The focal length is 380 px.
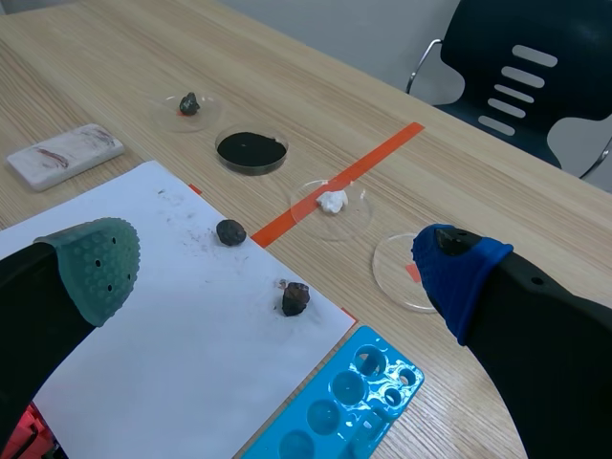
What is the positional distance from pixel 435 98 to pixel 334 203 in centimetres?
96.5

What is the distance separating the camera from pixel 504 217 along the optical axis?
436mm

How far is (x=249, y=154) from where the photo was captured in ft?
1.49

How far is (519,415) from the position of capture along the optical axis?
0.08 metres

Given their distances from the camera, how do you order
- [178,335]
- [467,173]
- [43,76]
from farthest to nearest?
[43,76] → [467,173] → [178,335]

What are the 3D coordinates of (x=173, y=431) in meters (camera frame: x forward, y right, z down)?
(0.258, -0.097, 0.143)

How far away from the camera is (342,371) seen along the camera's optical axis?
0.734 feet

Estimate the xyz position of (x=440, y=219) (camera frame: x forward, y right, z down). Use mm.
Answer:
(424, 145, -9)

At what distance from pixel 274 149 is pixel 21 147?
0.29 metres

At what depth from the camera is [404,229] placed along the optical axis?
406mm

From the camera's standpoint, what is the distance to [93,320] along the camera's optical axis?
9.6cm

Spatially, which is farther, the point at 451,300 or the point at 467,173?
the point at 467,173

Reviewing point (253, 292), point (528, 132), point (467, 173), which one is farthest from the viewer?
point (528, 132)

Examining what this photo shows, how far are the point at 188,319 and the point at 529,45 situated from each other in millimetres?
1034

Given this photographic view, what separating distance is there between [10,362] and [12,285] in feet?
0.05

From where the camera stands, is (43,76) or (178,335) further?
(43,76)

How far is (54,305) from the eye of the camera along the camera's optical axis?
84 millimetres

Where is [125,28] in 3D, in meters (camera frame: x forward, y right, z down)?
(0.647, -0.326, -0.349)

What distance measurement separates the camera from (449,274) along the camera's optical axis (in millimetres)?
100

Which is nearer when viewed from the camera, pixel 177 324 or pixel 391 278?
pixel 177 324

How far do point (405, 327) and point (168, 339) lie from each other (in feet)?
0.66

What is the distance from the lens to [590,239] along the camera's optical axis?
16.88 inches
